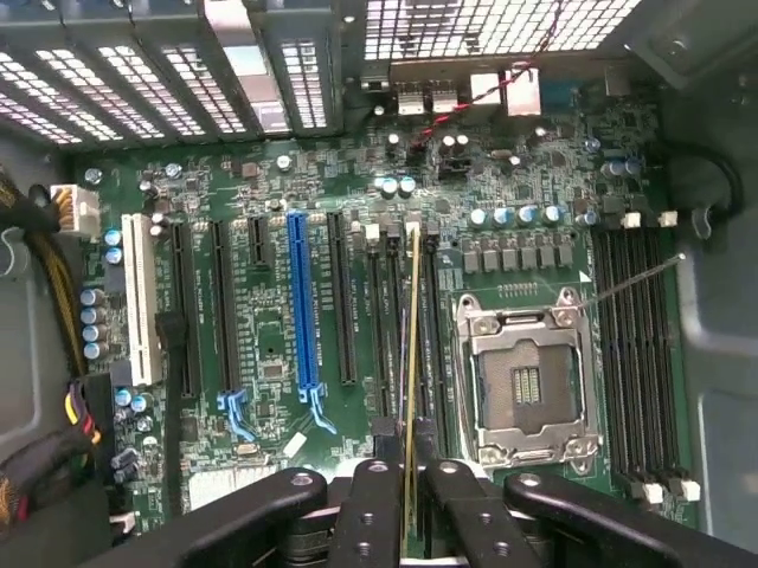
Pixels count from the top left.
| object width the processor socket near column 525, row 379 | 76 mm |
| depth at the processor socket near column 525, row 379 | 252 mm |
